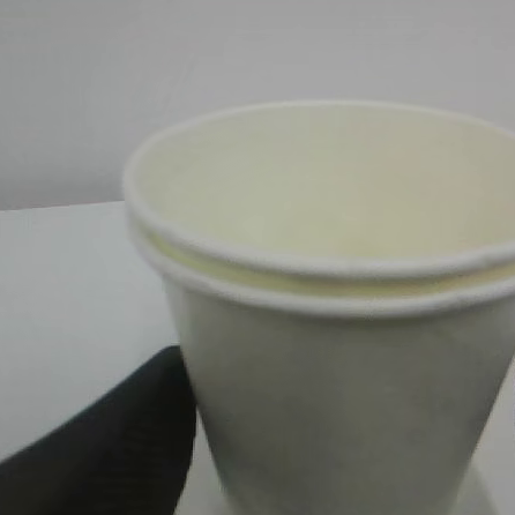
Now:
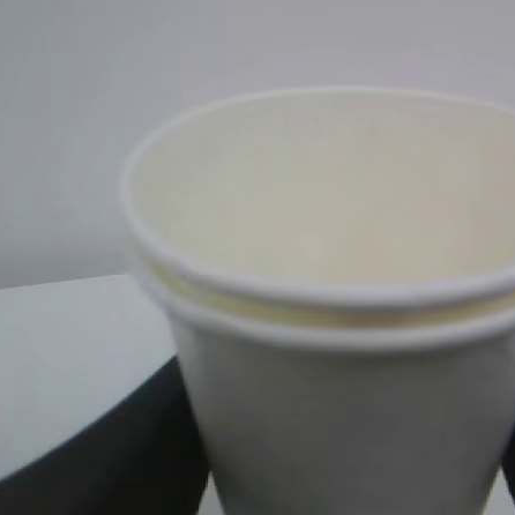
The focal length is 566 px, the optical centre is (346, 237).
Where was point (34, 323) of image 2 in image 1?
[78, 239]
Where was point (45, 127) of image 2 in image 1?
[86, 57]
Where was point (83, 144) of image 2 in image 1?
[121, 75]
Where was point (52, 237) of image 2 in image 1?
[91, 164]
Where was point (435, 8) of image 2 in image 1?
out of view
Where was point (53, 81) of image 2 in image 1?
[95, 11]
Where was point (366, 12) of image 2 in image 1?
out of view
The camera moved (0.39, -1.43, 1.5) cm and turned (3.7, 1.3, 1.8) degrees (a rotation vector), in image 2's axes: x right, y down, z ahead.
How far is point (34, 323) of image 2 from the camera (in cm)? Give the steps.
Match in image 1: (78, 239)
Lens distortion: small
Without the rotation = (78, 239) rotated by (-3.7, -1.3, -1.8) degrees = (62, 285)
Parallax in y = 285 - 323 = -38 px
Pixels from centre = 285 - 237 = 48 px
Depth = (focal length * move down - pixels from centre * move ahead) / parallax = (566 * (-1.43) - 48 * 1.5) / (-38) = (-809.38 - 72) / (-38) = -881.38 / (-38) = 23.2 cm
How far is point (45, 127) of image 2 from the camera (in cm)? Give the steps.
Match in image 1: (86, 57)
Lens distortion: small
Without the rotation = (86, 57) rotated by (-3.7, -1.3, -1.8) degrees = (70, 103)
Parallax in x = 70 - 45 = 25 px
Pixels from centre = 70 - 346 = -276 px
Depth = (focal length * move right - pixels from centre * move ahead) / parallax = (566 * 0.39 - (-276) * 1.5) / 25 = (220.74 - (-414)) / 25 = 634.74 / 25 = 25.4 cm
